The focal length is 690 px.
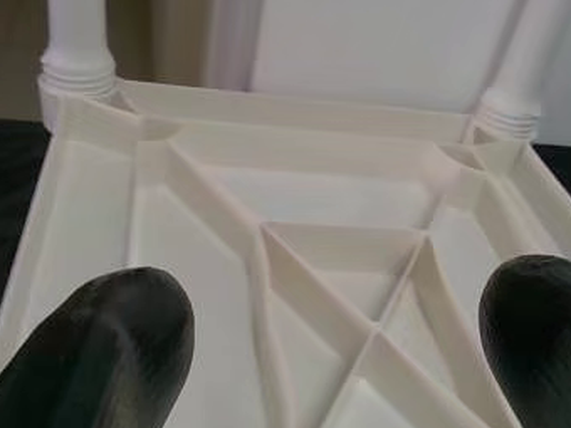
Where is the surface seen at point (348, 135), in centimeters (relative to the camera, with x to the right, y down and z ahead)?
(3.5, -4.4, 38.9)

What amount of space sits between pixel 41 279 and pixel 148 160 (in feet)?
0.31

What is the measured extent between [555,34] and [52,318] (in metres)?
0.41

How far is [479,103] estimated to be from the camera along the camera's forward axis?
42.1 centimetres

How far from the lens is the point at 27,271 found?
0.923 ft

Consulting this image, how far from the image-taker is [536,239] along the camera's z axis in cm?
35.7

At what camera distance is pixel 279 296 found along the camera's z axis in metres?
0.29

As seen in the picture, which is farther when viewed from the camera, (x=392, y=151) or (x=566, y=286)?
(x=392, y=151)

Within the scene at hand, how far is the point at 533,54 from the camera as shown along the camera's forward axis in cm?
42.2

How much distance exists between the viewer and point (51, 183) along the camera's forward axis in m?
0.32

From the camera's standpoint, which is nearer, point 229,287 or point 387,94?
point 229,287

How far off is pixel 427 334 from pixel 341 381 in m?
0.05

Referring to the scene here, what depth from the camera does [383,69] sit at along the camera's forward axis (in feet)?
1.35

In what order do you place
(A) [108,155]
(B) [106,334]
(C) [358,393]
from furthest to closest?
(A) [108,155], (C) [358,393], (B) [106,334]

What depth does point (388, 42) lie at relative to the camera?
1.324ft

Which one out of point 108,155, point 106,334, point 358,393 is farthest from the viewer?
point 108,155

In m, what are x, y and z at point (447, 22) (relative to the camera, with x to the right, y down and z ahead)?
(0.094, -0.111, 0.404)

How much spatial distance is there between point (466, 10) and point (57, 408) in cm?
38.7

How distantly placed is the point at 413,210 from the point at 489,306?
27.5 centimetres

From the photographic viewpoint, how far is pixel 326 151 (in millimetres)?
384

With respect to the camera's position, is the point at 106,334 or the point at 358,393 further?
the point at 358,393

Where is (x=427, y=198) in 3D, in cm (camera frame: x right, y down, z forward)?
(7.9, -0.8, 38.3)

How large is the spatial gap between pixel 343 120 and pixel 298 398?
0.611 feet
